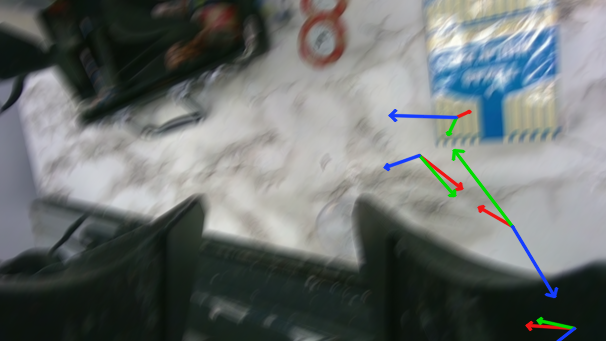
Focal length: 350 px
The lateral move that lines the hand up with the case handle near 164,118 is 14.1 centimeters to the left.
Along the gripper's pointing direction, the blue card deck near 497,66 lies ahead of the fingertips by 8.8 centimeters.
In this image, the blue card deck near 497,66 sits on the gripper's right.
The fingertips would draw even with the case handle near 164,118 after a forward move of 21.1 centimeters.
